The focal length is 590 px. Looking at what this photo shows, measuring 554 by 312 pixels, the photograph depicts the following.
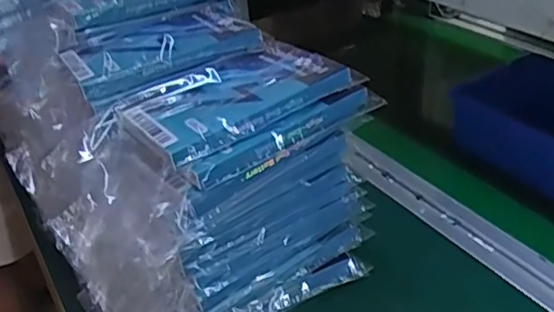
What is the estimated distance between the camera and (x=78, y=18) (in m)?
0.422

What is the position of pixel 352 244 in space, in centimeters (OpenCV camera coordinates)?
(5.6, 6.6, 44.3)

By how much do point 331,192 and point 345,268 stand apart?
0.228 ft

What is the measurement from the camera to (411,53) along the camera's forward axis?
96.8 cm

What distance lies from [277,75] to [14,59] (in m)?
0.234

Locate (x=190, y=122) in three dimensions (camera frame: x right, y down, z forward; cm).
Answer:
(-5.0, -2.0, 34.2)

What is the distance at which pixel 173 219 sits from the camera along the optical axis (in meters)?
0.331

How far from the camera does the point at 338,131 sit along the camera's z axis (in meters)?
0.386

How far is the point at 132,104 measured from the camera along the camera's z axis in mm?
374

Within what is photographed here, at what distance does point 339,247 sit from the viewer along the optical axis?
438 millimetres

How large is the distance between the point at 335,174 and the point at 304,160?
0.133 feet

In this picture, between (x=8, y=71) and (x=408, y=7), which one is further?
(x=408, y=7)

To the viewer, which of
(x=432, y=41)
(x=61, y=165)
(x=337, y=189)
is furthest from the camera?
(x=432, y=41)

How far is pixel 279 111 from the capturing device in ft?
1.167

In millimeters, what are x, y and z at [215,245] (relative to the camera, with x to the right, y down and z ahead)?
(-38, 56, 364)

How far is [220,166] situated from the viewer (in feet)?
1.098

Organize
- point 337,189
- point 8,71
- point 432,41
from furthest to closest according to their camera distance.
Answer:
point 432,41
point 8,71
point 337,189

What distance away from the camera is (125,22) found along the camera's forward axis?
0.446 meters

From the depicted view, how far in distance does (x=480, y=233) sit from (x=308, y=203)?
0.630 ft

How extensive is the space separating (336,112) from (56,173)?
0.184m

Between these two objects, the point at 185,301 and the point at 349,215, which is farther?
the point at 349,215

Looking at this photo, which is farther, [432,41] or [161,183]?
[432,41]

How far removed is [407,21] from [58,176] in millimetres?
703
